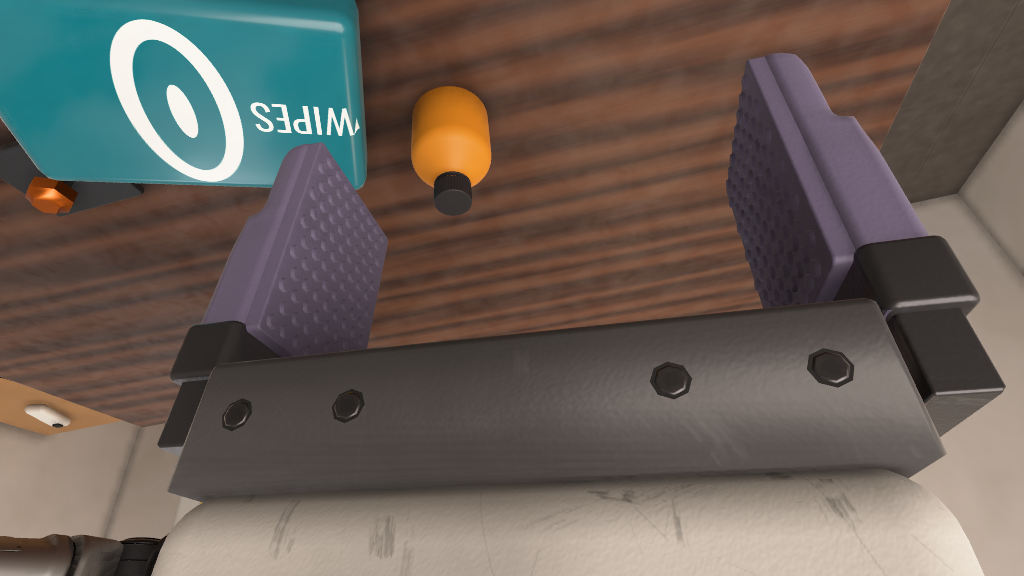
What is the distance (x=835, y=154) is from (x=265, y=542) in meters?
0.100

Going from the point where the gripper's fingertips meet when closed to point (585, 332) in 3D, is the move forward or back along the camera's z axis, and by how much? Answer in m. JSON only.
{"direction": "back", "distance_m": 0.059}

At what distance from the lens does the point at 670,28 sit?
463 mm

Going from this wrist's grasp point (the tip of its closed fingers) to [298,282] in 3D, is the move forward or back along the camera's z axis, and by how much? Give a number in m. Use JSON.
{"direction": "back", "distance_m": 0.022}

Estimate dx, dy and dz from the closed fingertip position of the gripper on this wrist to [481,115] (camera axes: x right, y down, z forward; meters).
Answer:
(-0.035, -0.135, 0.359)

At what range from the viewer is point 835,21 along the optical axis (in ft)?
1.547

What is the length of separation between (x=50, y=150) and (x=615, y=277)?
66.7 cm

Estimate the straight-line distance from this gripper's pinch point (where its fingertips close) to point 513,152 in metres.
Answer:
0.455

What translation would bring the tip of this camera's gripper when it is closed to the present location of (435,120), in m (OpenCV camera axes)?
(-0.075, -0.121, 0.332)

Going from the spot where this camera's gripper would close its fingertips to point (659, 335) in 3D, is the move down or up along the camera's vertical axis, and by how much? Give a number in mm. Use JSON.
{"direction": "down", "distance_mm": 37}

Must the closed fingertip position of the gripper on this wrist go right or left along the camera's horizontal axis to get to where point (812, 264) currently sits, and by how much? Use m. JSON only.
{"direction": "right", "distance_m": 0.042}

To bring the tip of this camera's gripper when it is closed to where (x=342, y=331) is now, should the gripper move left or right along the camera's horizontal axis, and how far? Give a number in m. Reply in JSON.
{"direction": "left", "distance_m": 0.046}

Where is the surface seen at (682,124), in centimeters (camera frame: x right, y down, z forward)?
(18.6, -17.9, 55.5)

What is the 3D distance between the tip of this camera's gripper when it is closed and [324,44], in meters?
0.333

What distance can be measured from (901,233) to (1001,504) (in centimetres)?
190.3

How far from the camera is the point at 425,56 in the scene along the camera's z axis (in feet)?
1.521

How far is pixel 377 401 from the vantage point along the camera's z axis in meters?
0.070

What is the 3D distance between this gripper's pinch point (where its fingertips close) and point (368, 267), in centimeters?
5.2

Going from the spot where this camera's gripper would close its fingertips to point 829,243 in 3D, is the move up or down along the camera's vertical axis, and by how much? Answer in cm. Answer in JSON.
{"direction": "down", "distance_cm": 2.4}

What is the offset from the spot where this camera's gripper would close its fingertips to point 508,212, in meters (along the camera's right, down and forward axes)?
(-0.010, -0.066, 0.520)
